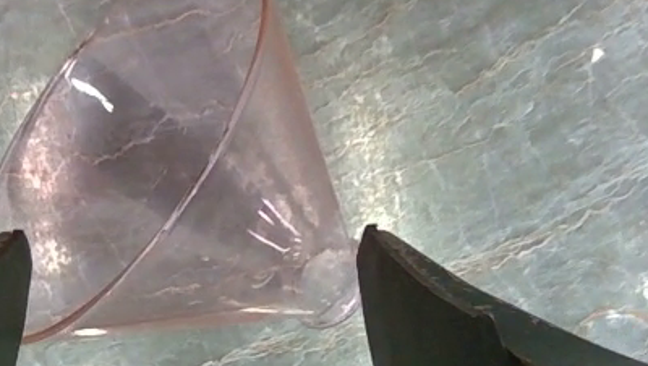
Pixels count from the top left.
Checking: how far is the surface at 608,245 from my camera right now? Approx. 0.266 m.
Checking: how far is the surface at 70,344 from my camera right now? Approx. 0.229 m.
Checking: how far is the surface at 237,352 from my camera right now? Approx. 0.243 m.
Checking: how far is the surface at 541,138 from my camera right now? Approx. 0.255 m.
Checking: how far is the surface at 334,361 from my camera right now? Approx. 0.251 m.
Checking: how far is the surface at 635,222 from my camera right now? Approx. 0.267 m.
